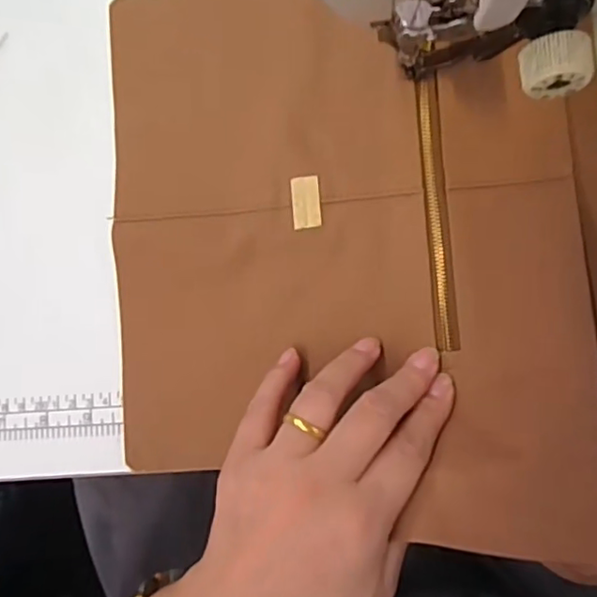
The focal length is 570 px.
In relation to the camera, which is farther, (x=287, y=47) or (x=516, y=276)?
(x=287, y=47)

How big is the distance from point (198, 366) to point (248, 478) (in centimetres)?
8.3

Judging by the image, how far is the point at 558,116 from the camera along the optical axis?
0.939ft

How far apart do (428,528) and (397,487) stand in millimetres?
21

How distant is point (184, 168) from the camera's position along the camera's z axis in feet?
1.031

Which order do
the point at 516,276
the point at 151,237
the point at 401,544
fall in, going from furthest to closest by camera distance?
the point at 151,237 → the point at 516,276 → the point at 401,544

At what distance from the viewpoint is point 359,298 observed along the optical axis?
30.0 centimetres

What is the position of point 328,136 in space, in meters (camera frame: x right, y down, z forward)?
(0.016, -0.086, 0.307)

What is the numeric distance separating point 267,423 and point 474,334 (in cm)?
10.9

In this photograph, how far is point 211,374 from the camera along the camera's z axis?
31.2 centimetres

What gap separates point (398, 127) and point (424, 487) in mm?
180

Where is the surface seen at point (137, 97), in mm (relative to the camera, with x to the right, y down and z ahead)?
(-89, -112, 326)

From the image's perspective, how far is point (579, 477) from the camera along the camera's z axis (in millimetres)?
231

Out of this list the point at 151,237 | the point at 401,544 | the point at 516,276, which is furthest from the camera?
the point at 151,237

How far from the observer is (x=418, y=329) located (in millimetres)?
291

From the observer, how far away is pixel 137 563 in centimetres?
38.9

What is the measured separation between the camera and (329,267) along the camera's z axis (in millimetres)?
302

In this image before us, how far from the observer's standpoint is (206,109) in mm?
321

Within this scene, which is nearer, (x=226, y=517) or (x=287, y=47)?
(x=226, y=517)

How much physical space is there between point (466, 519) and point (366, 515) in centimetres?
4.3

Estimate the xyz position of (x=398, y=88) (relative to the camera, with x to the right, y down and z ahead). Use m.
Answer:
(0.053, -0.110, 0.304)

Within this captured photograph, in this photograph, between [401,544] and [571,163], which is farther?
[571,163]

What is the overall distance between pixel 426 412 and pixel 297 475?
69mm
